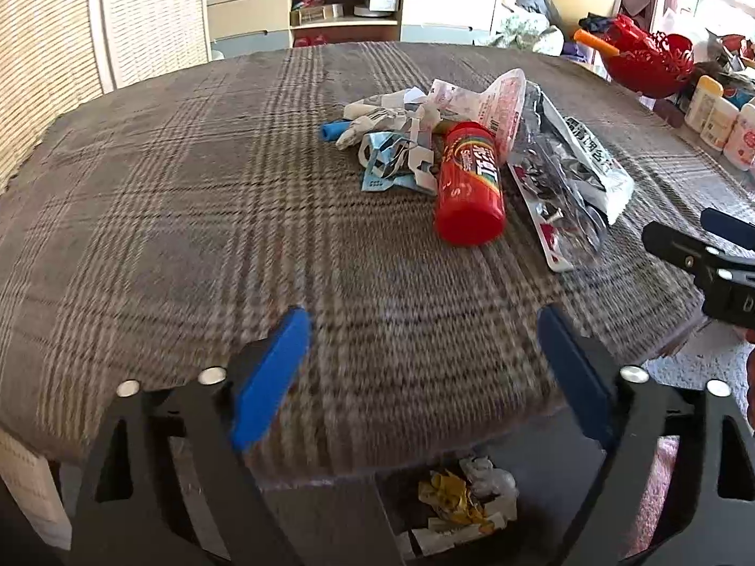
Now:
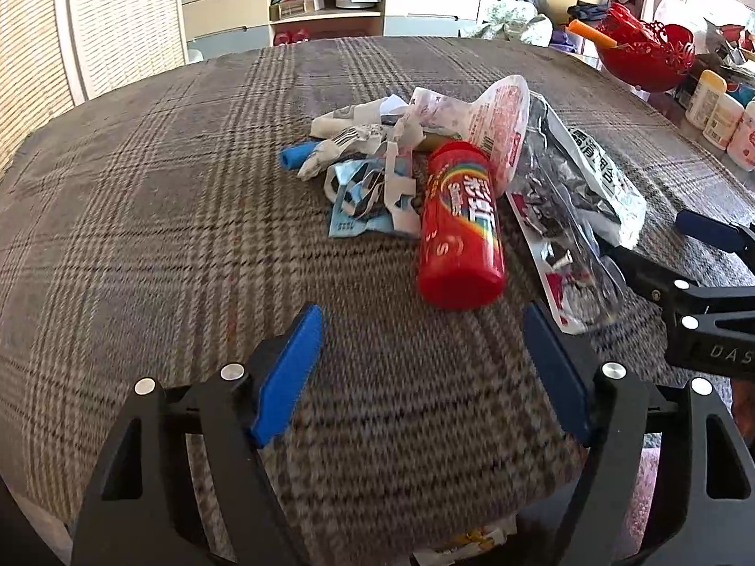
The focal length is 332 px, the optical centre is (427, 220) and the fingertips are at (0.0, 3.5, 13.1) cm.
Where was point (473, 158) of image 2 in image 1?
[481, 134]
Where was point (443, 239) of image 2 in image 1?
[456, 186]
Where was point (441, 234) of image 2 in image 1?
[454, 183]
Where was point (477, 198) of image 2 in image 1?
[483, 160]
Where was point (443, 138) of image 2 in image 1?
[456, 122]
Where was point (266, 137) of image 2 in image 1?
[303, 119]
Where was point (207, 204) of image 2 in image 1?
[253, 167]
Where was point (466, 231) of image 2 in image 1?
[474, 181]
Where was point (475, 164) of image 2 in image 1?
[483, 138]
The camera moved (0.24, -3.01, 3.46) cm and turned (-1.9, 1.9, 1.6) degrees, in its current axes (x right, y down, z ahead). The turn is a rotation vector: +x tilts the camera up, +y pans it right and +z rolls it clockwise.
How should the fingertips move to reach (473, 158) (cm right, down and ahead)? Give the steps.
Same point in image 1: (481, 134)
Lens distortion: small
Corrected for the turn = (481, 134) rotated by (1.9, -1.9, -1.6) degrees = (468, 121)
Shift in y = 121 − 158 = -37 px
Pixels from centre = 121 − 220 = -99 px
Depth = (focal length × move down − pixels from centre × move ahead) / shift = (332 × (-3.01) − (-99) × 3.46) / (-37) = (-999.32 − (-342.54)) / (-37) = -656.78 / (-37) = 17.8 cm
Right of the camera = (x − centre x) × depth / focal length = (473 − 427) × 17.8 / 332 = 2.5 cm
Down from the camera = (y − centre y) × depth / focal length = (158 − 220) × 17.8 / 332 = -3.3 cm
Offset = (right, down, depth) − fingertips = (2.5, -3.3, 17.8) − (0.0, 3.5, 13.1) = (2.5, -6.8, 4.7) cm
Would closing now pinch that exact spot? no
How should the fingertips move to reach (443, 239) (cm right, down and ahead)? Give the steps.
Same point in image 1: (456, 186)
Lens distortion: small
Corrected for the turn = (456, 186) rotated by (1.9, -1.9, -1.6) degrees = (444, 174)
Shift in y = 174 − 239 = -65 px
Pixels from centre = 174 − 220 = -46 px
Depth = (focal length × move down − pixels from centre × move ahead) / shift = (332 × (-3.01) − (-46) × 3.46) / (-65) = (-999.32 − (-159.16)) / (-65) = -840.16 / (-65) = 12.9 cm
Right of the camera = (x − centre x) × depth / focal length = (443 − 427) × 12.9 / 332 = 0.6 cm
Down from the camera = (y − centre y) × depth / focal length = (239 − 220) × 12.9 / 332 = 0.7 cm
Offset = (right, down, depth) − fingertips = (0.6, 0.7, 12.9) − (0.0, 3.5, 13.1) = (0.6, -2.8, -0.2) cm
Would closing now pinch that exact spot? no
